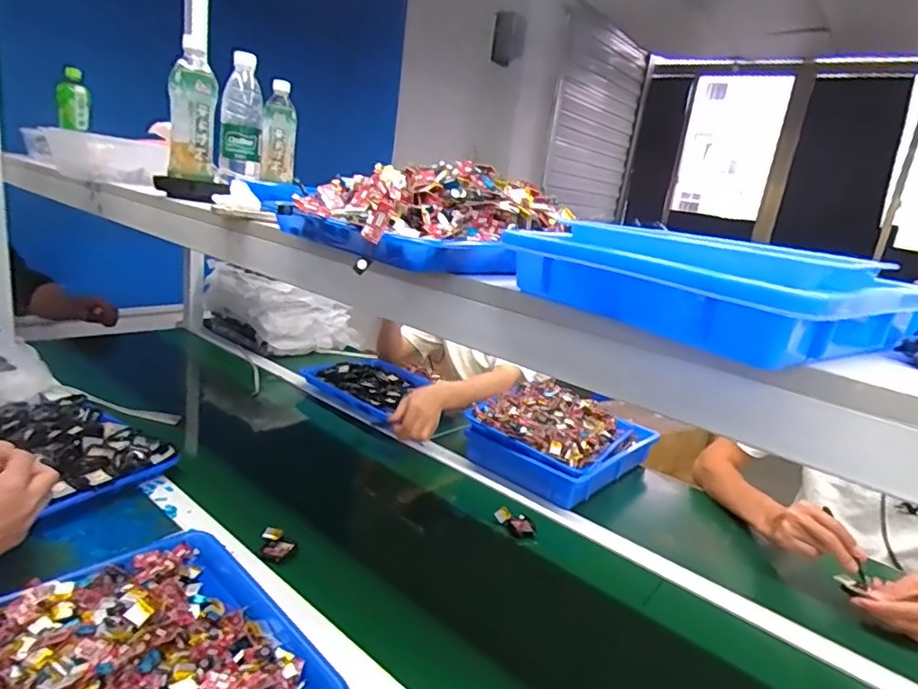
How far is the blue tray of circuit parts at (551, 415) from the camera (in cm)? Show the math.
Edges: (475, 405), (624, 475)
True span ≈ 32.2 cm
Span in the image = √((624 - 475)² + (475 - 405)²) = 165 px
Focal length ≈ 560 px
Depth = focal length · true span / span in the image = 560 · 32.2 / 165 = 109.3 cm
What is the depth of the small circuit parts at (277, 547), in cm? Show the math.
Edges: (259, 548), (296, 548)
True span ≈ 5.0 cm
Span in the image = 296 - 259 = 37 px
Depth = focal length · true span / span in the image = 560 · 5.0 / 37 = 75.7 cm
